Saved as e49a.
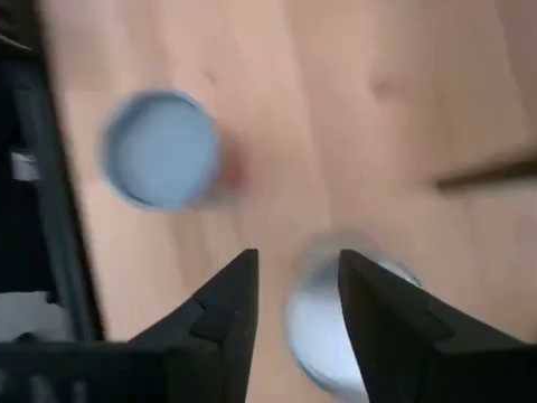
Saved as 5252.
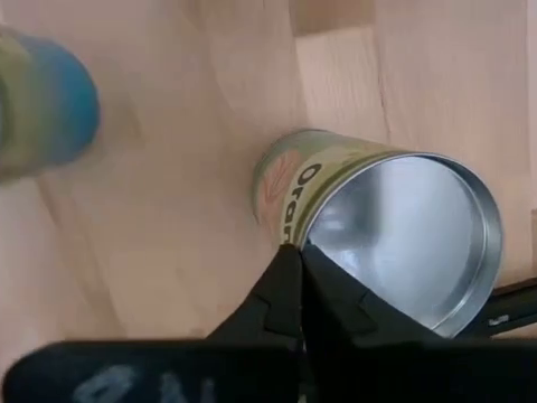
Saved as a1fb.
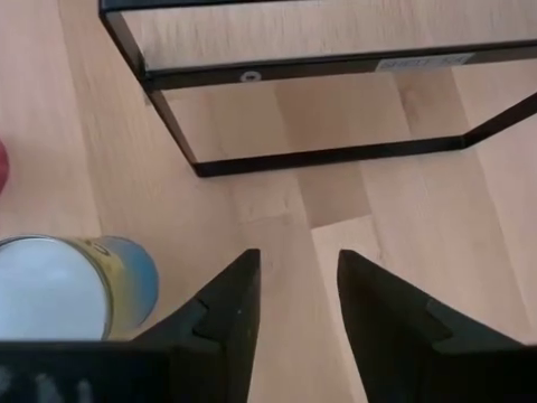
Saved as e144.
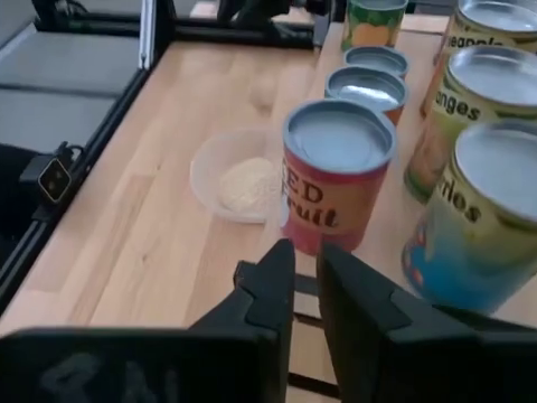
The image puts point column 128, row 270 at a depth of 16.0 inches.
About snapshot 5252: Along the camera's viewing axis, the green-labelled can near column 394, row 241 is 5.1 inches out.
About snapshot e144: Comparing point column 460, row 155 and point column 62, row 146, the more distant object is point column 62, row 146.
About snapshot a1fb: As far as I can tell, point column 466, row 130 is 11.0 inches from the camera.
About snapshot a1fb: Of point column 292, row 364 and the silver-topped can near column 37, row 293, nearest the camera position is the silver-topped can near column 37, row 293.
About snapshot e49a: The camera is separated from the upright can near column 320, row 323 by 6.4 inches.
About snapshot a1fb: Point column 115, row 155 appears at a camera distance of 10.1 inches.
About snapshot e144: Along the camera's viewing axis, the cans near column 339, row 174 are 7.4 inches out.
